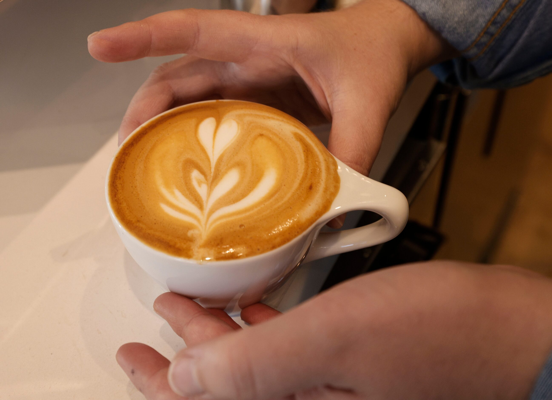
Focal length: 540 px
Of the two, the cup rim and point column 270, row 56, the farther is point column 270, row 56.
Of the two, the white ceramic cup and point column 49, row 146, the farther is point column 49, row 146.
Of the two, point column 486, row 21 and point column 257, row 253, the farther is point column 486, row 21.
